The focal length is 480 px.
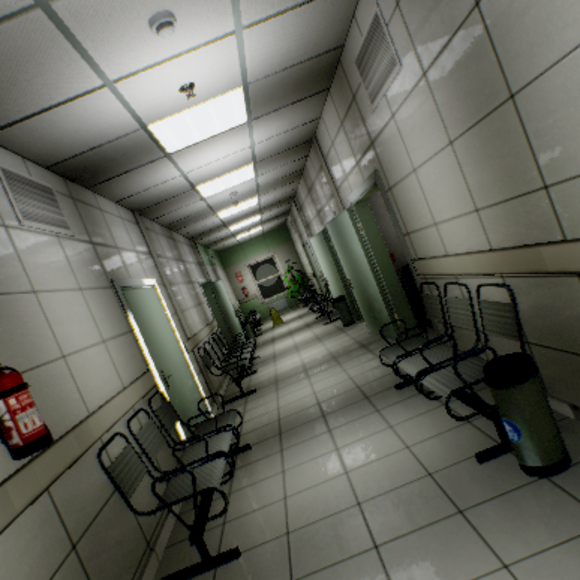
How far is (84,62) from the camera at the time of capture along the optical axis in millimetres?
3069

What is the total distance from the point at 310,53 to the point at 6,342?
3.45 m

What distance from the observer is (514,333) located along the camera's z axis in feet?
10.3

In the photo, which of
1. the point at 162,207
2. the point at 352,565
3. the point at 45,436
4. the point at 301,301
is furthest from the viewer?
the point at 301,301

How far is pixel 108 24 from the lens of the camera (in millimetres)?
2816

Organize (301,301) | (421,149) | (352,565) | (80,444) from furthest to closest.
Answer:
(301,301) → (421,149) → (80,444) → (352,565)

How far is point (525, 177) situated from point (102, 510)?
3.16 meters

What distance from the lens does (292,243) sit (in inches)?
768

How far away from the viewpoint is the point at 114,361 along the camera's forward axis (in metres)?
4.14

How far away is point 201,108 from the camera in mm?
4560

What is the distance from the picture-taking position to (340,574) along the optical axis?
2.47 metres

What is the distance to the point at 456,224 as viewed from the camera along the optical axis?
3.71 meters

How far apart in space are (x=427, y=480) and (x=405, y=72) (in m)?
2.83

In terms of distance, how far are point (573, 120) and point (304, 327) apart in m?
10.7

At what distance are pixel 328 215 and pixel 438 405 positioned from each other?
17.7ft

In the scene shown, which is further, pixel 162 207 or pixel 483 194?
pixel 162 207

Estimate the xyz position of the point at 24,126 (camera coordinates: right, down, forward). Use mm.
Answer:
(-1952, -1195, 3526)

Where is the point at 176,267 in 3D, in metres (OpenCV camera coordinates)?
(-2.14, -0.41, 8.95)

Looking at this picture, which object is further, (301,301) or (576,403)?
(301,301)

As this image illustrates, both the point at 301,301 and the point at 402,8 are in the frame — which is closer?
the point at 402,8

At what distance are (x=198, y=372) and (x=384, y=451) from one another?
4.09 metres

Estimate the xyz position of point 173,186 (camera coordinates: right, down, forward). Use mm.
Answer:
(-1664, -1456, 6821)

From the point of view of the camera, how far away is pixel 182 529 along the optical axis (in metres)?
3.73
